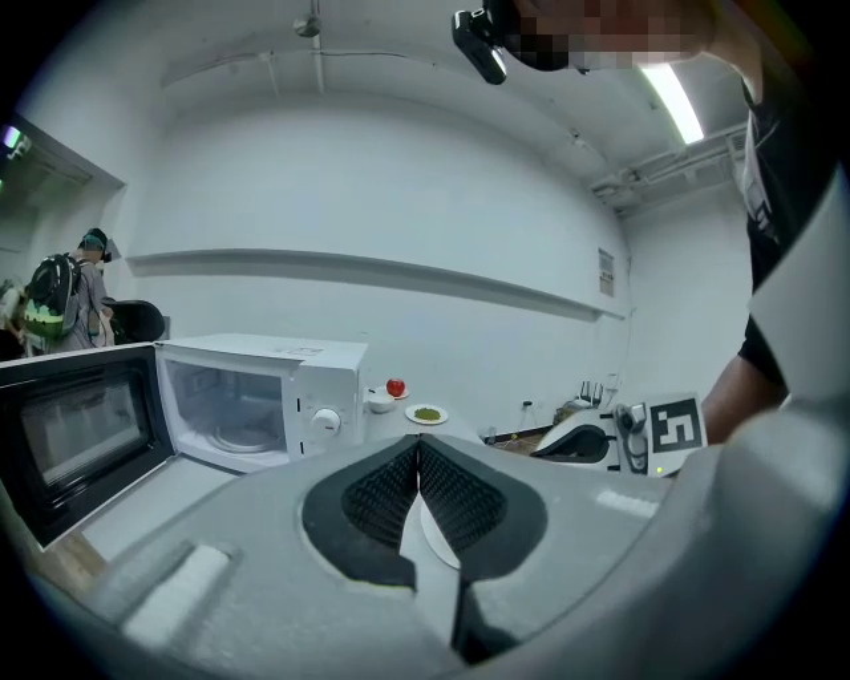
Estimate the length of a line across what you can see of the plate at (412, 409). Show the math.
True size ≈ 15.5 cm
Opposite edges: (405, 414), (448, 414)
Size in pixels = 448 - 405 = 43 px
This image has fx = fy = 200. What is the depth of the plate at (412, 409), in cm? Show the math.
Distance = focal length × true size / size in pixels = 200 × 15.5 / 43 = 72.1 cm
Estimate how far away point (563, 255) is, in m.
1.604
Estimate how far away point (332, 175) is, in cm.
110.6
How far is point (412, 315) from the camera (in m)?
1.455
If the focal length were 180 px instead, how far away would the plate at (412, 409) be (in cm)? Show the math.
Distance = focal length × true size / size in pixels = 180 × 15.5 / 43 = 64.9 cm
